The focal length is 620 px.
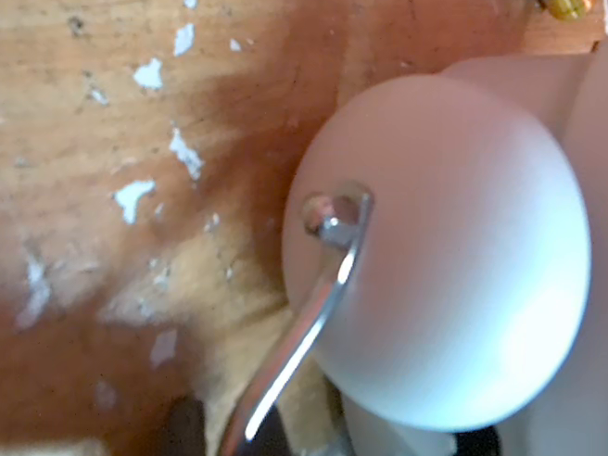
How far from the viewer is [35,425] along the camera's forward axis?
8.5cm

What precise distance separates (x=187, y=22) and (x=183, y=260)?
35 millimetres

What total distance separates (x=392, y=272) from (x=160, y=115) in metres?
0.039

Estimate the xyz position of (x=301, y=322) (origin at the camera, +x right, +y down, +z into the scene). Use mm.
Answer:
(-1, 11, 93)

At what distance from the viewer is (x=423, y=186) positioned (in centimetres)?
9.1

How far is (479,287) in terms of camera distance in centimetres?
8.8

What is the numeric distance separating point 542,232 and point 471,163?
0.012 m

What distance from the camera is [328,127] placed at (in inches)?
4.06

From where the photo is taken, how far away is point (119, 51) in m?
0.084

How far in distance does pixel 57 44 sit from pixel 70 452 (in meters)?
0.052

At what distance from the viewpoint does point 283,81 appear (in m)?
0.111

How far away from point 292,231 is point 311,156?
0.039 ft

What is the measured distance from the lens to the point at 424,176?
9.1cm

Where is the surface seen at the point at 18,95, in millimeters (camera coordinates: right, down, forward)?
(-36, -16, 74)

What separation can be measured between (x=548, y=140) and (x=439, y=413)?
40 millimetres

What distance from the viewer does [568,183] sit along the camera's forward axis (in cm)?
9.4

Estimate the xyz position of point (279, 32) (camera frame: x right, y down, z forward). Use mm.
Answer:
(-4, -33, 108)

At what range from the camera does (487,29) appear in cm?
17.0
